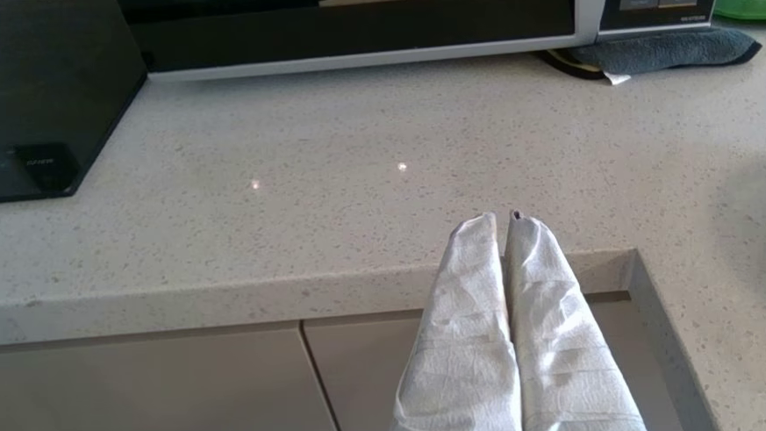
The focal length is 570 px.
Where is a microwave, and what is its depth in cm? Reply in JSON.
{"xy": [236, 11], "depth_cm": 44.3}
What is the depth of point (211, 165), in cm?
43.5
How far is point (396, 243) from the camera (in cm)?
36.2
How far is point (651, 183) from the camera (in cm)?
39.1
